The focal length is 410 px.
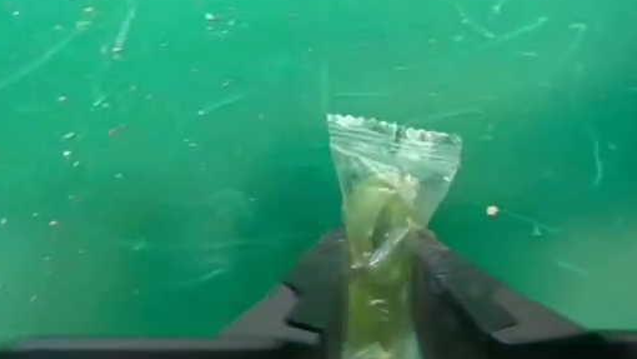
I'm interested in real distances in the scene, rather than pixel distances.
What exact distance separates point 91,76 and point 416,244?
90 mm

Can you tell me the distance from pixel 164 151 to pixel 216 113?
0.054 ft

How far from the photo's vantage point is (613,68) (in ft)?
0.339

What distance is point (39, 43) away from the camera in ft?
0.342

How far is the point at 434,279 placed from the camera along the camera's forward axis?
0.078 meters

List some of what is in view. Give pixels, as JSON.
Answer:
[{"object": "clear-wrapped green candy", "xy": [384, 232]}]

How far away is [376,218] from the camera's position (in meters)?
0.092

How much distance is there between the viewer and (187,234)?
0.345ft

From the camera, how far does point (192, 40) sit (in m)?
0.104

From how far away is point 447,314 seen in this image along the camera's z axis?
2.84 inches

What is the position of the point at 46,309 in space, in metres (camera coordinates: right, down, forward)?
(-0.068, 0.033, 0.106)

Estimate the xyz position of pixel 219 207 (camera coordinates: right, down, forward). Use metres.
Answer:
(-0.025, 0.007, 0.105)

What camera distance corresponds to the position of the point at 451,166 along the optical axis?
10.2 cm

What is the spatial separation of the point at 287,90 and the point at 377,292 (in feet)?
0.177
